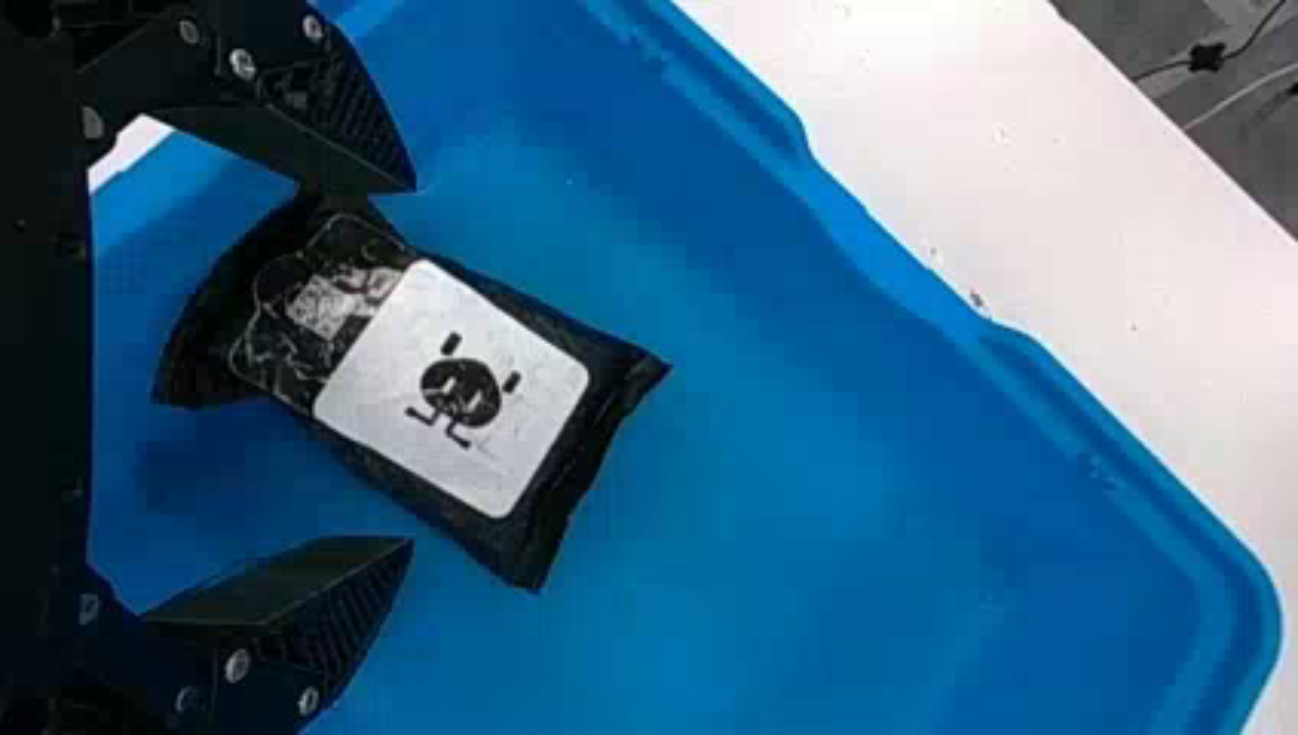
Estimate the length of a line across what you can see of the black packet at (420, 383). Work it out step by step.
True size ≈ 12.6 cm
Opposite edges: (210, 275), (594, 472)
Size in the image = √((594 - 210)² + (472 - 275)²) = 432 px
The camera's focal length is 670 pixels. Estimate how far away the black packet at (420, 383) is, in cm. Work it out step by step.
Depth = focal length × true size / size in the image = 670 × 12.6 / 432 = 19.5 cm
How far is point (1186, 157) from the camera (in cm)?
30.5
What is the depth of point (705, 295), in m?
0.251
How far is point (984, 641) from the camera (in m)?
0.251
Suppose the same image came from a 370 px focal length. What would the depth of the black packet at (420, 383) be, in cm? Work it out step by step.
Depth = focal length × true size / size in the image = 370 × 12.6 / 432 = 10.8 cm
